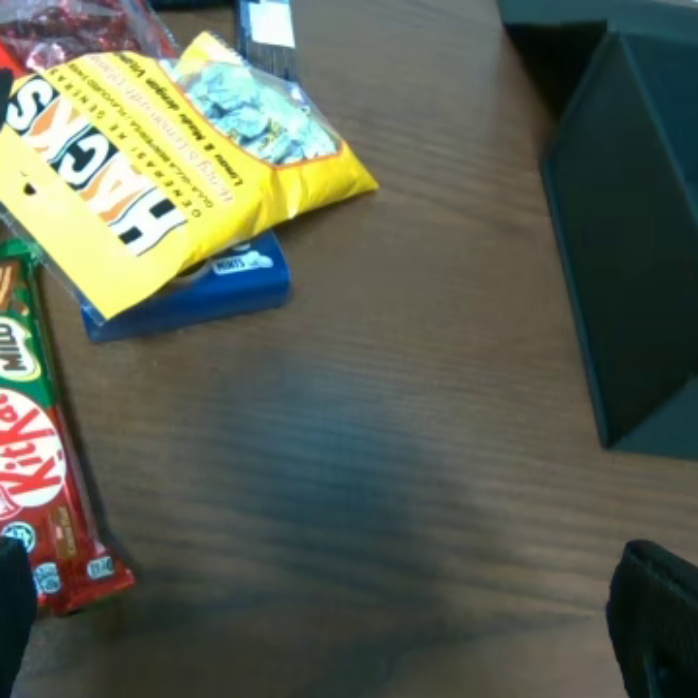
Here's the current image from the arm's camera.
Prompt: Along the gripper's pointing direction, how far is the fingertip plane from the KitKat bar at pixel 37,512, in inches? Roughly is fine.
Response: About 3 inches.

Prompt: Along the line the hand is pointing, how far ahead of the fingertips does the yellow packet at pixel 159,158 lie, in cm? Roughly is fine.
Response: I'd say 15 centimetres.

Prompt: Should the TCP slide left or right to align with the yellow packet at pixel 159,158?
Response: Should be left.

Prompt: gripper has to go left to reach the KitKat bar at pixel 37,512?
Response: Yes.

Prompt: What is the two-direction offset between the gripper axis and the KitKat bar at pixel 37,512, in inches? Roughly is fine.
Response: It's 3 inches to the left and 2 inches down.

